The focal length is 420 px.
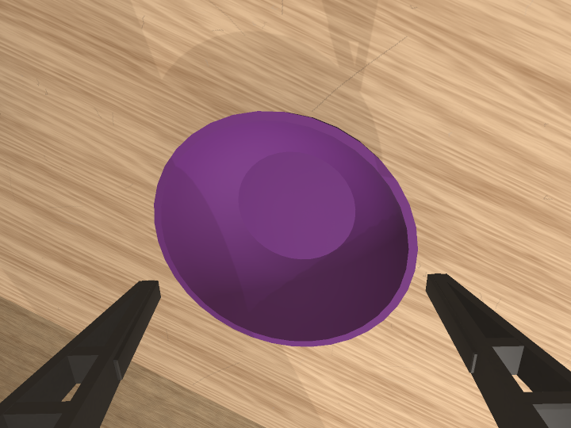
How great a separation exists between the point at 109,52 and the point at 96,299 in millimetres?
143

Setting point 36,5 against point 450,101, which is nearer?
point 450,101

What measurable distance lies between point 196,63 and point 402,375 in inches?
7.01

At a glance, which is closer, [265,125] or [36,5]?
[265,125]

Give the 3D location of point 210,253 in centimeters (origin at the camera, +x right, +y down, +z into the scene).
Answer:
(-3.3, 1.7, 18.5)

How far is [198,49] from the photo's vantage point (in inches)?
6.42

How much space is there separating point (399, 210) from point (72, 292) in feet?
0.660

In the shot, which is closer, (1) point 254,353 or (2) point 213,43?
(2) point 213,43

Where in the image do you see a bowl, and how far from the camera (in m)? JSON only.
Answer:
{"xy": [285, 228], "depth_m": 0.186}

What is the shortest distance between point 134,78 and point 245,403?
0.637 feet

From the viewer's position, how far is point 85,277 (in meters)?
0.239

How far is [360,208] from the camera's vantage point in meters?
0.171

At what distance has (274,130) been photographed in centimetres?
15.5

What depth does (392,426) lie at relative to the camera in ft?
0.769

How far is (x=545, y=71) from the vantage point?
0.454ft

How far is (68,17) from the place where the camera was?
0.170 meters

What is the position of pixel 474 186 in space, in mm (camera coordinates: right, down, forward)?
(73, -11, 162)

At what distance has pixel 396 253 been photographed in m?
0.155
